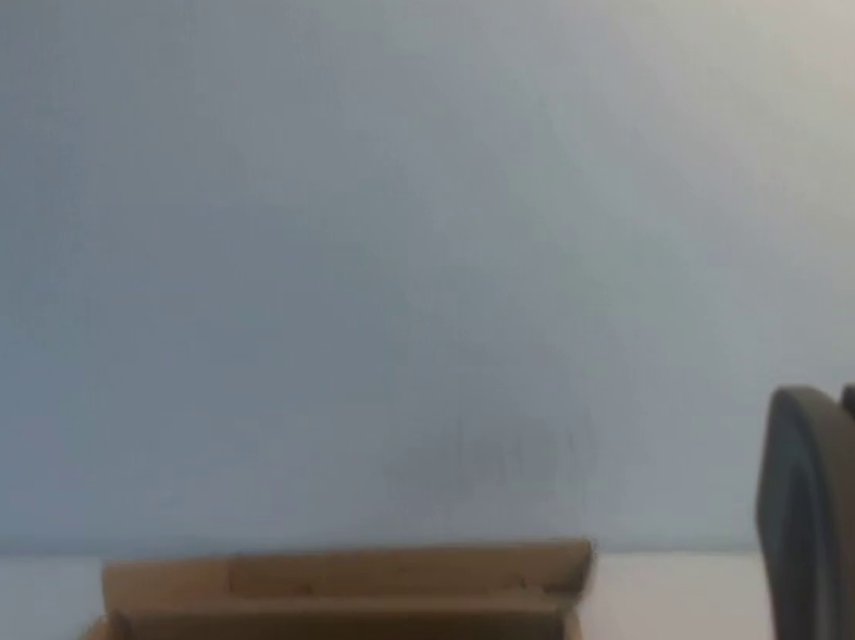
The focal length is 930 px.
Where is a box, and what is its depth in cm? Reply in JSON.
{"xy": [415, 608], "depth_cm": 62.9}
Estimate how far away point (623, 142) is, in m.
0.76
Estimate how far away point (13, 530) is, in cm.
95.2
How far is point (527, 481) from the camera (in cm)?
86.2
